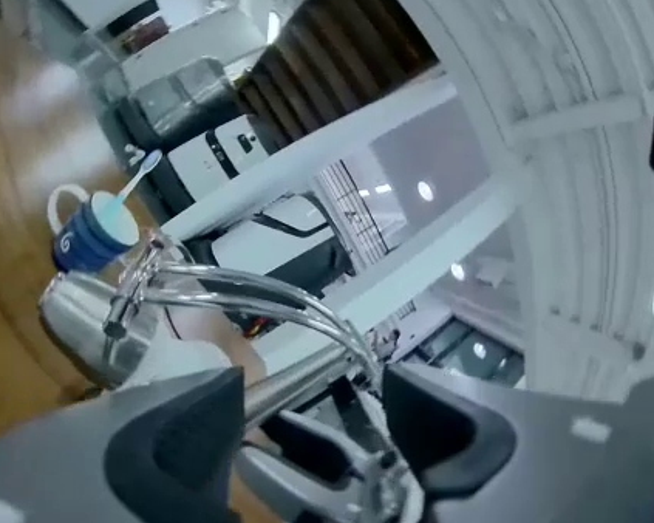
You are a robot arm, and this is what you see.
[request] Depth to pixel (319, 121), please. In feet, please. Just the number.
[reply] 7.5
[request] So which is further, pixel (353, 79) or pixel (305, 201)?
[reply] pixel (353, 79)
[request] What's the range from the camera to pixel (430, 95), in feet? Just the number.
[reply] 4.3
[request] Looking at this photo, what's the depth of pixel (317, 149), in feet? Just the number.
[reply] 3.9
[request] I wonder if pixel (226, 104) is further away from the camera than pixel (288, 220). Yes or no?
[reply] Yes
[request] In the actual world, pixel (226, 104) is how far from pixel (353, 79), in feet? Just the number.
[reply] 3.9
